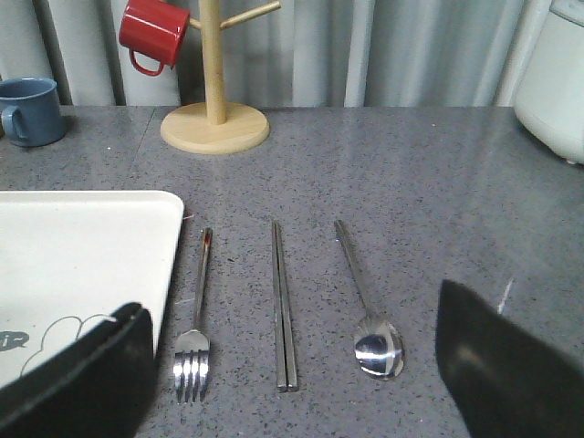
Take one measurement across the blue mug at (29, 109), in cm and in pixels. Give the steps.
Physical span ≈ 9.1 cm
Edge pixels: (22, 77), (38, 146)
Apparent span = √((38 - 22)² + (146 - 77)²) = 71 px
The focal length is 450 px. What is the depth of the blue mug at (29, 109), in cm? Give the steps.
Distance from the camera = focal length × physical span / apparent span = 450 × 9.1 / 71 = 57.7 cm
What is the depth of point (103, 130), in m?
0.620
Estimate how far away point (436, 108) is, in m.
0.733
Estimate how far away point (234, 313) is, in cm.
36.4
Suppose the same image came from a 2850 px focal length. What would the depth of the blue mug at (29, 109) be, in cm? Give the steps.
Distance from the camera = focal length × physical span / apparent span = 2850 × 9.1 / 71 = 365.3 cm
